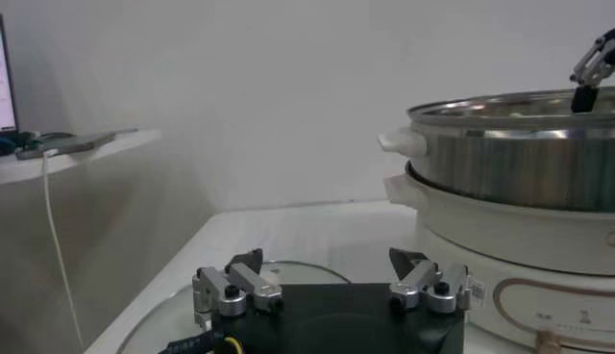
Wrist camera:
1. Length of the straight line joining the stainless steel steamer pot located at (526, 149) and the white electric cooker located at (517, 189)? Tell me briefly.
Looks like 3.4 centimetres.
